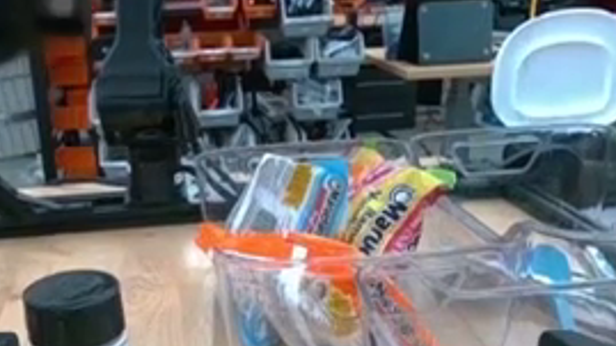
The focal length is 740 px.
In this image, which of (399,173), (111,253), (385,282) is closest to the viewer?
(385,282)

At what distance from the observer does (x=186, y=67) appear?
249.9 cm

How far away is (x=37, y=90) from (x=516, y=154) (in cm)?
256.9

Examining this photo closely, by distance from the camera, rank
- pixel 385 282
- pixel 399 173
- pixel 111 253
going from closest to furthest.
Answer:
pixel 385 282, pixel 399 173, pixel 111 253

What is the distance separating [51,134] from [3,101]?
46.7 cm

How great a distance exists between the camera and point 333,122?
2668mm

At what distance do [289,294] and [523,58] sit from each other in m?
2.18

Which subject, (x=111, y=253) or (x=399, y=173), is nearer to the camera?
(x=399, y=173)

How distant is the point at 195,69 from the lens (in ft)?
8.29

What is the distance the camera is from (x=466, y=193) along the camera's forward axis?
824 millimetres

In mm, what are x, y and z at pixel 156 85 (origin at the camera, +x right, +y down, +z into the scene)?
(-147, -83, 707)

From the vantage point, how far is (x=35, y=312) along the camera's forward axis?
1.006 ft

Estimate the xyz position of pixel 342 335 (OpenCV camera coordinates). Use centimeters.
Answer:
(1.7, 8.7, 39.1)

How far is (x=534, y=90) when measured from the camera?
245.8 cm

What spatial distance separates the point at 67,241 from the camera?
2.319 feet

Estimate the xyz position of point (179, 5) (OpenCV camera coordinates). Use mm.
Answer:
(-441, -563, 2510)

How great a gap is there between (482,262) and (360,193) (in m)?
0.16

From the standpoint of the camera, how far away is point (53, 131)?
117.34 inches

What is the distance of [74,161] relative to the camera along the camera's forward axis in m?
3.01

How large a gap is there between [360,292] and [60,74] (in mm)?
2799

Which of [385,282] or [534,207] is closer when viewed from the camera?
[385,282]

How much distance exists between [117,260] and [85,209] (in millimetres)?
108
